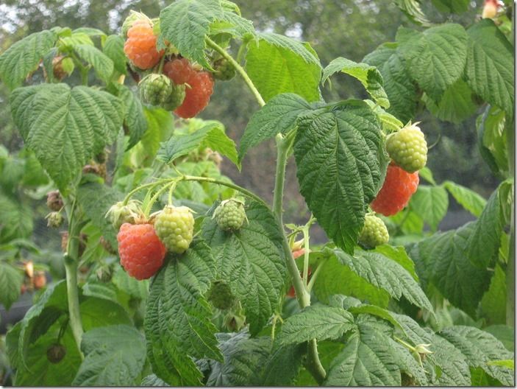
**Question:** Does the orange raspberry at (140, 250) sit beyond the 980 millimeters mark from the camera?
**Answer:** Nope.

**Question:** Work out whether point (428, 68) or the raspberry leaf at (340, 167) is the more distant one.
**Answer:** Point (428, 68).

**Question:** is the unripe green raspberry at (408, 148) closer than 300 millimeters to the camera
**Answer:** Nope.

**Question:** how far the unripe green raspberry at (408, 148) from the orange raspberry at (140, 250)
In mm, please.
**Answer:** 127 millimeters.

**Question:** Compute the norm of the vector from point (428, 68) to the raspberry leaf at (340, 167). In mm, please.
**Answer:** 229 millimeters.

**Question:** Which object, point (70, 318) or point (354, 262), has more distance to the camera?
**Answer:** Point (70, 318).

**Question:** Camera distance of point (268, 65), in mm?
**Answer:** 600 millimeters.

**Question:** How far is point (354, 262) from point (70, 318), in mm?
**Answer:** 222 millimeters.

